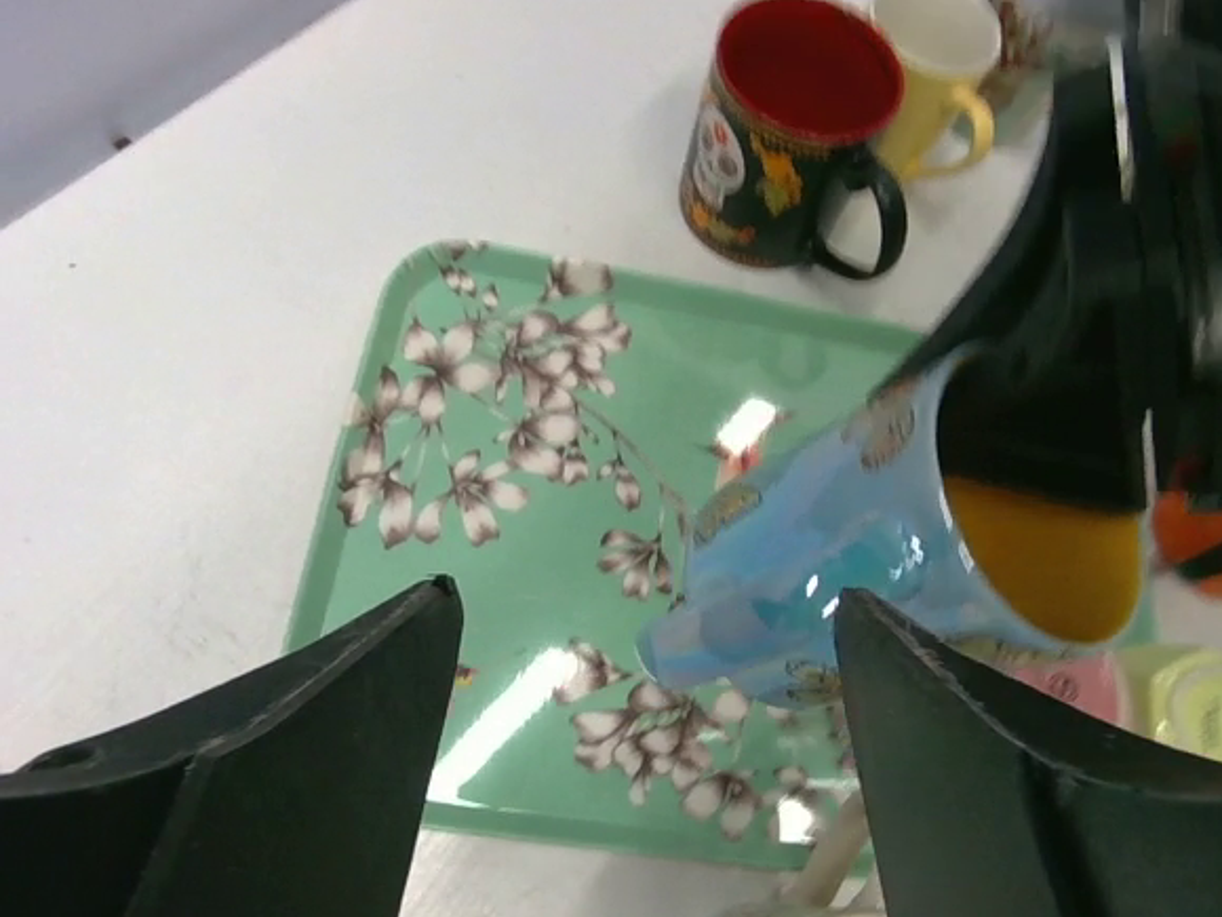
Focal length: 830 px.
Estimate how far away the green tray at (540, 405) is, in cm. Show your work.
Physical span ≈ 30.6 cm
Edges: (552, 840), (633, 272)
Span in the image = √((633 - 552)² + (840 - 272)²) = 574 px
Depth = focal length · physical span / span in the image = 830 · 30.6 / 574 = 44.2 cm
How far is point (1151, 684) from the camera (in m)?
0.338
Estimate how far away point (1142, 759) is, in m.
0.073
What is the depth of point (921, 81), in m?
0.463
